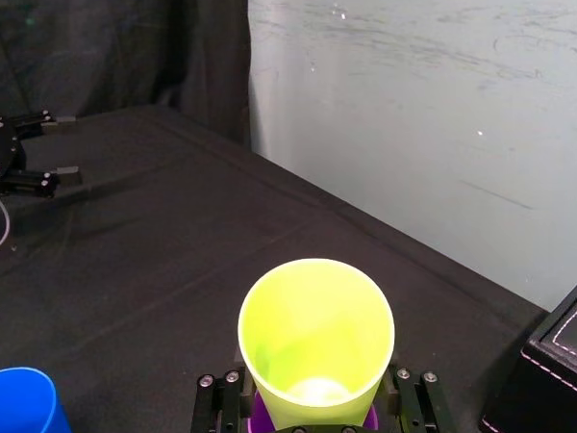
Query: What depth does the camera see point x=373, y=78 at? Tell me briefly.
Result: It's 0.725 m away.
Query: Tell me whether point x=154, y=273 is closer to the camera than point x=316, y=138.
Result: Yes
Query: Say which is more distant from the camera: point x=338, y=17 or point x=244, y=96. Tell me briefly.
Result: Farther: point x=244, y=96
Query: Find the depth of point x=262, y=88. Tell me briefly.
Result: Maybe 1.026 m.
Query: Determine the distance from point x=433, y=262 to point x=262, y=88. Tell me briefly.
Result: About 0.771 m, straight-line.
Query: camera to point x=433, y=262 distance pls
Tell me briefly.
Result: Estimated at 0.403 m.
